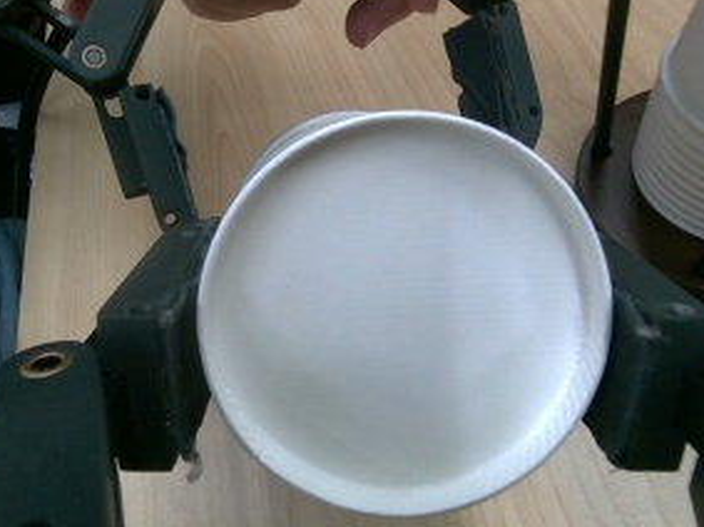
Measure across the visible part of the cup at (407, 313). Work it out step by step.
Actual span ~ 5.6 cm
Opposite edges: (200, 313), (610, 313)
Span in the image = 610 - 200 = 410 px
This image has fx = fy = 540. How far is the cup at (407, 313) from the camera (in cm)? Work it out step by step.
Depth = focal length * actual span / span in the image = 540 * 5.6 / 410 = 7.4 cm
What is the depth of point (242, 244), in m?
0.074
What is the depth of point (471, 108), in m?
0.157
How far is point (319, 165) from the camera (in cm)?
7.2
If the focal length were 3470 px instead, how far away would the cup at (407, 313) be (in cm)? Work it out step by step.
Depth = focal length * actual span / span in the image = 3470 * 5.6 / 410 = 47.4 cm
